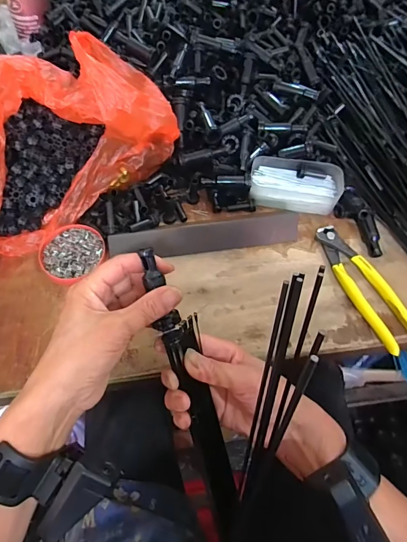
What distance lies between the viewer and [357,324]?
1.436 ft

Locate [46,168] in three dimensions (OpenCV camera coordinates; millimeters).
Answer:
(-211, -138, 463)

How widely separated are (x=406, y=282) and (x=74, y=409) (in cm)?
41.6

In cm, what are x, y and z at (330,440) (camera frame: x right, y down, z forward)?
(10.4, 14.2, 32.4)

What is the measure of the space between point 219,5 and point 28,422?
2.022 feet

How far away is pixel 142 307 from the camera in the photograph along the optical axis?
0.272 metres

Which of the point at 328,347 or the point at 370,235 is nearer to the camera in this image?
the point at 328,347

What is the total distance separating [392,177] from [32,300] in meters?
0.497

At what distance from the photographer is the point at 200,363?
303 millimetres

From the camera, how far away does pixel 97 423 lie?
474 mm

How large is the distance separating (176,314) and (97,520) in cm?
29.2

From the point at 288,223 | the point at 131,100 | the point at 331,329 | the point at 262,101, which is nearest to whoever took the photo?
the point at 131,100

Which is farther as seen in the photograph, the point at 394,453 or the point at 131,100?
the point at 394,453

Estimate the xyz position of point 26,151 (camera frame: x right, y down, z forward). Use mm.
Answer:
(-236, -159, 454)

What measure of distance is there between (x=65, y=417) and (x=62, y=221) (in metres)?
0.267

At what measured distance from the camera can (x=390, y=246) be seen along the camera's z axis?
511mm

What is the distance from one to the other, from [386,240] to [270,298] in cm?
19.2

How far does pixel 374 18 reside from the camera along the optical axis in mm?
621

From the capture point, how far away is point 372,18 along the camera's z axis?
2.036 ft

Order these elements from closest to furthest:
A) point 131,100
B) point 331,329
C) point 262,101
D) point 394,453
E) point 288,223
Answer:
point 131,100 → point 331,329 → point 288,223 → point 262,101 → point 394,453

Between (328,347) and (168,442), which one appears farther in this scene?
(168,442)

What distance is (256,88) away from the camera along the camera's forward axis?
544 mm

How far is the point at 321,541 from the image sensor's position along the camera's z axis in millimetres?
406
